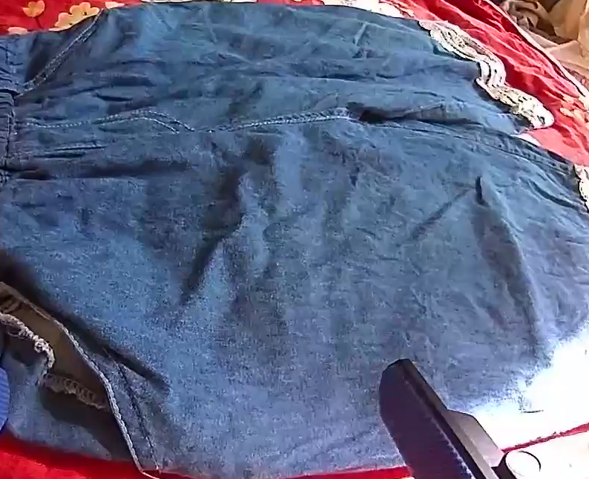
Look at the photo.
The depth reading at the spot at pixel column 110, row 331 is 0.149m.
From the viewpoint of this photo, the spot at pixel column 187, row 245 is 0.194m away.
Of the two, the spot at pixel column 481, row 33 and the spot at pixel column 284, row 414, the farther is the spot at pixel column 481, row 33.
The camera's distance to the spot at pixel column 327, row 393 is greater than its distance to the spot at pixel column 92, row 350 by 0.034m.
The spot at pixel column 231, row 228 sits 0.204m from the camera.
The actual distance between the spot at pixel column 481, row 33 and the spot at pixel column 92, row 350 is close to 0.598m.
